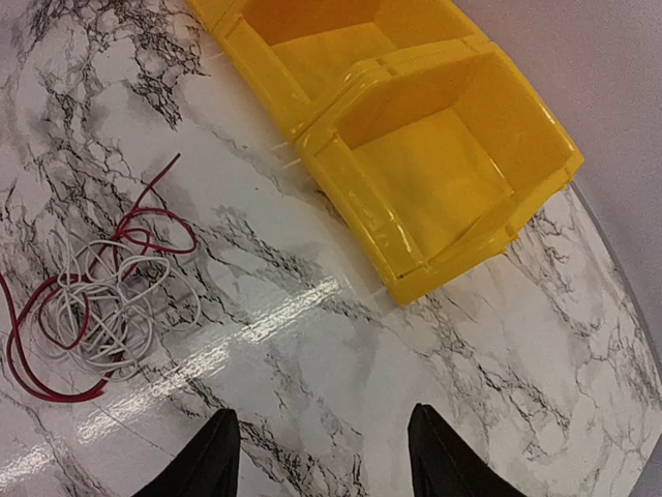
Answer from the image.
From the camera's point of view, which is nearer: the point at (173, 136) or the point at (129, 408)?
point at (129, 408)
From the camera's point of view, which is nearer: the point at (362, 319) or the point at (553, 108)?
point at (362, 319)
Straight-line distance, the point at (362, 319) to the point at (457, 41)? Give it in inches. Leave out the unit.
8.2
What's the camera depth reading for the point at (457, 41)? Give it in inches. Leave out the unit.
8.6
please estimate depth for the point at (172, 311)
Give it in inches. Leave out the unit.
7.8
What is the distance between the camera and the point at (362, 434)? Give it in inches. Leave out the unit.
7.9
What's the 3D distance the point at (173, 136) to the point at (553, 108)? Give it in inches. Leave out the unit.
14.9
